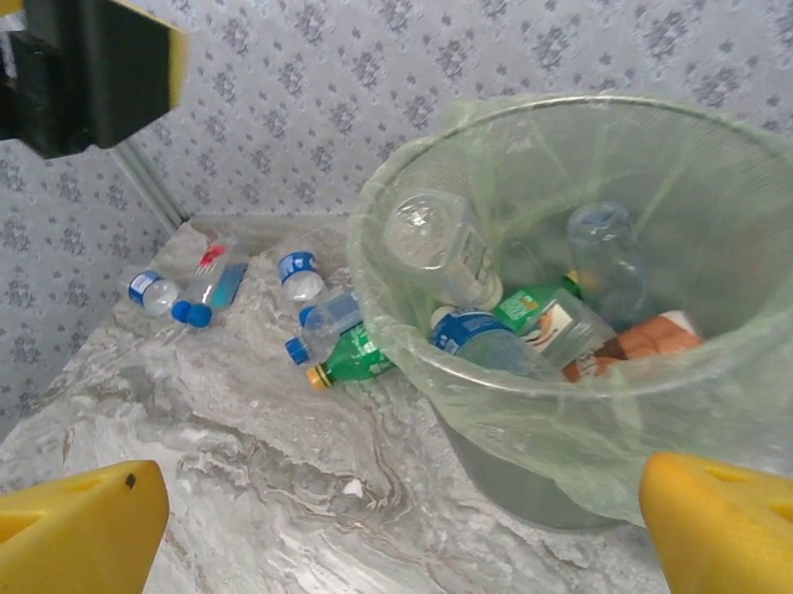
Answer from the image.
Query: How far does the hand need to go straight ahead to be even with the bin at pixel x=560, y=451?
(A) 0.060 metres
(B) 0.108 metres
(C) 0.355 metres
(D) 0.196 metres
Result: B
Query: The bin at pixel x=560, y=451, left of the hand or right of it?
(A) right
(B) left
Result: A
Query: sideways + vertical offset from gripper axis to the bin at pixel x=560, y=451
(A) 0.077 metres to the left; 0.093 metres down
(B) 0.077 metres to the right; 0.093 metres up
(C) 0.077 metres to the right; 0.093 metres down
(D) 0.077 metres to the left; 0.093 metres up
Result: C
